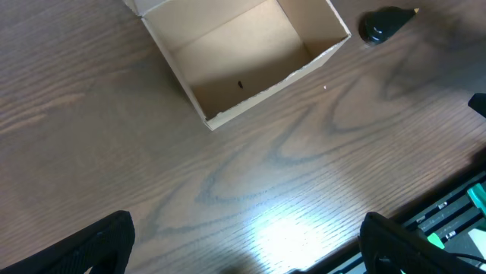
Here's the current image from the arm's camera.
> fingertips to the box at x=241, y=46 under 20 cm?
nope
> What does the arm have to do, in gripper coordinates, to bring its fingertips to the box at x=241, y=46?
left 0.4 cm, up 3.2 cm, forward 32.2 cm
